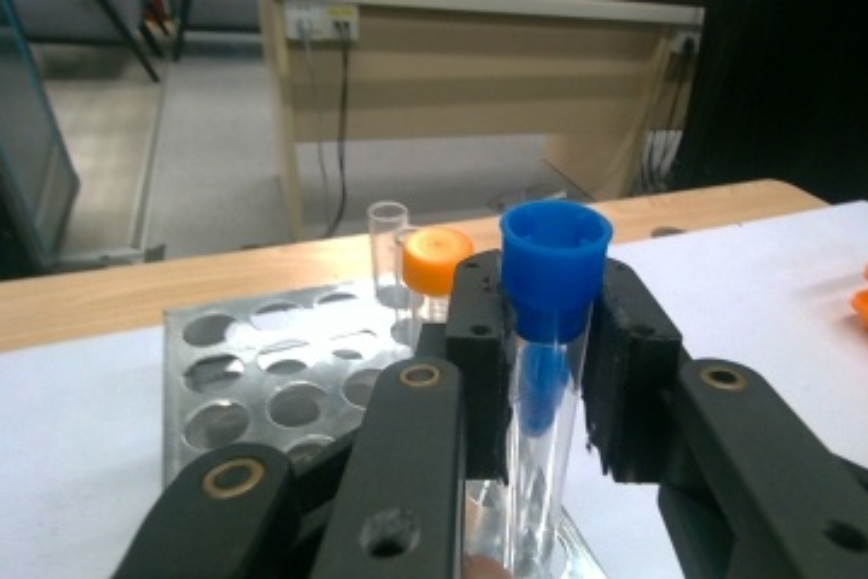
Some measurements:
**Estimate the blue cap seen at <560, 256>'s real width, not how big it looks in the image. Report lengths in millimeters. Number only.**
17

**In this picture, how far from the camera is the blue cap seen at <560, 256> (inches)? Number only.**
3.4

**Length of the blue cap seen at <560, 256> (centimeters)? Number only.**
2.6

